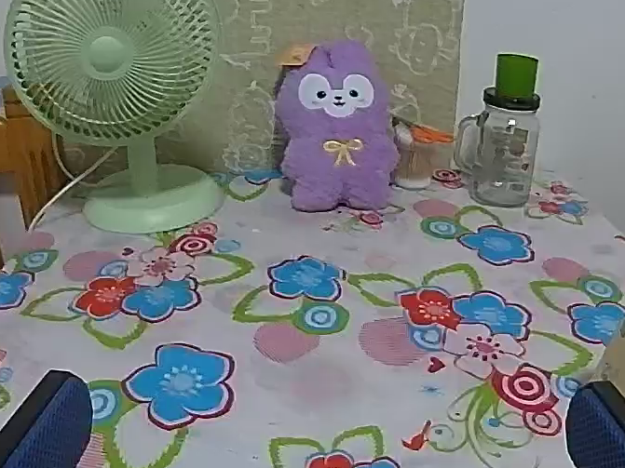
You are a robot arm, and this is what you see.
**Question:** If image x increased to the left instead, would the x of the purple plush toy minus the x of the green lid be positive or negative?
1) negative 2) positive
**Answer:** 2

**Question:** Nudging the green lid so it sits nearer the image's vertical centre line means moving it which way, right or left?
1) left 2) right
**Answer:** 1

